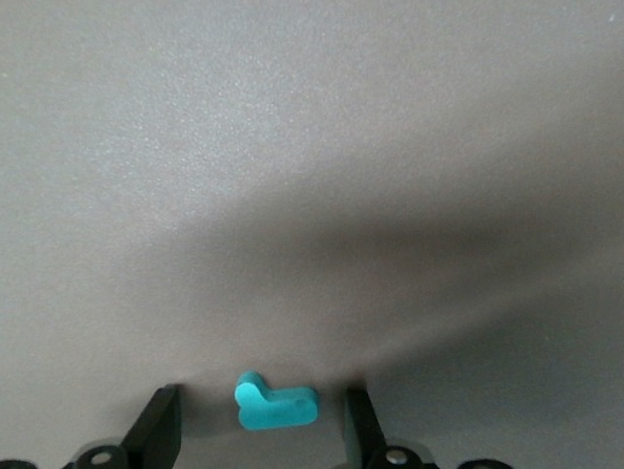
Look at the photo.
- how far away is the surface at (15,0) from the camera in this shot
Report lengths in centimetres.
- Roughly 13.6 cm.
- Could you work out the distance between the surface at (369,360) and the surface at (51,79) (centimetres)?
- My estimate is 13.2 cm.
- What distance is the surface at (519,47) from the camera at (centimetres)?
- Somewhere near 13.6 cm.
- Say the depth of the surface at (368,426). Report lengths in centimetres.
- Depth: 13.1 cm.
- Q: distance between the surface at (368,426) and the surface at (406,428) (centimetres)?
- It comes to 2.7 cm.
